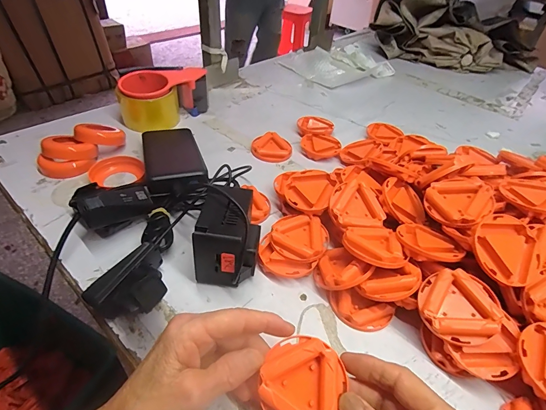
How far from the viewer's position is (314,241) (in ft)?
1.16

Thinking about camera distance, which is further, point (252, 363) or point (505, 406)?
point (505, 406)

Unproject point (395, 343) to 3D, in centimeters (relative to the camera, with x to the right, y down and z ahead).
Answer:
(11.3, 12.8, 29.8)

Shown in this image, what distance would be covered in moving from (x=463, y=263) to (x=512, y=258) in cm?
4.2

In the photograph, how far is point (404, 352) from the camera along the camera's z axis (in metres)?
0.29

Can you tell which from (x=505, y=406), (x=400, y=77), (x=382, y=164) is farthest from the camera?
(x=400, y=77)

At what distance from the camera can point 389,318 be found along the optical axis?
313 millimetres

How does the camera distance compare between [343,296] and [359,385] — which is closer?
[359,385]

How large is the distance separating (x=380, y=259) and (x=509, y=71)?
94.0cm

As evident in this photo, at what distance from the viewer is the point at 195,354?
0.22 m

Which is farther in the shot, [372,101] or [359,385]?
[372,101]

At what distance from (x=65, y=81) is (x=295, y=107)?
7.778 feet

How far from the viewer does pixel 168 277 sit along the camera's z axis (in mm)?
329

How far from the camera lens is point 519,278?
0.29 metres

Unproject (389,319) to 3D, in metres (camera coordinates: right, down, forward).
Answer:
(0.113, 0.110, 0.312)

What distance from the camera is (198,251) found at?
0.29 meters

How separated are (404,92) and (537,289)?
1.891 ft

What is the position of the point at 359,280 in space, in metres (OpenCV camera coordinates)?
(0.081, 0.071, 0.303)

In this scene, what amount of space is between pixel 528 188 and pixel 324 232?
245 mm

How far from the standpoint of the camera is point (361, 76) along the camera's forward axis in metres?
0.78

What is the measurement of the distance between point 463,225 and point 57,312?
3.755 ft

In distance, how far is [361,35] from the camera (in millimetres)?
1102

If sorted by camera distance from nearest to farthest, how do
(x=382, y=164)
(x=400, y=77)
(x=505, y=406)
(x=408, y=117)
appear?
(x=505, y=406) → (x=382, y=164) → (x=408, y=117) → (x=400, y=77)
